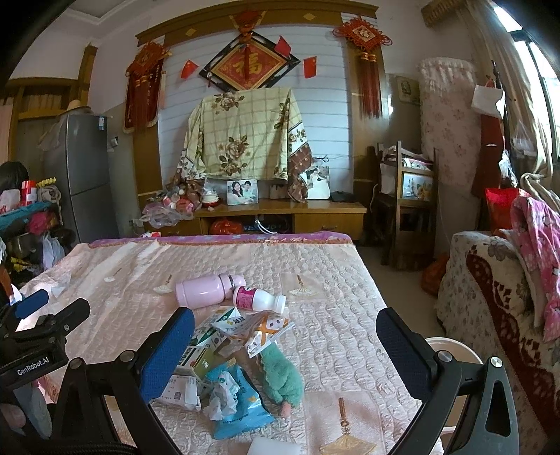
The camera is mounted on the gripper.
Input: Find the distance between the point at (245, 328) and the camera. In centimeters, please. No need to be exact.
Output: Around 33 centimeters.
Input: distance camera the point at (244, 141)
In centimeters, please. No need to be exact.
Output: Around 155 centimeters.
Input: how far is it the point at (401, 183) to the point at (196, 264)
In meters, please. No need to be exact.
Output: Around 1.36 meters.
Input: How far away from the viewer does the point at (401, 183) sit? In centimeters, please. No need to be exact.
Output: Around 128 centimeters.
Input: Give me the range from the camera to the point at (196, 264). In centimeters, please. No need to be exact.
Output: Around 68 centimeters.
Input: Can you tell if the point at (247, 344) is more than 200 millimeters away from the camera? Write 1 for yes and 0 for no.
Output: 1
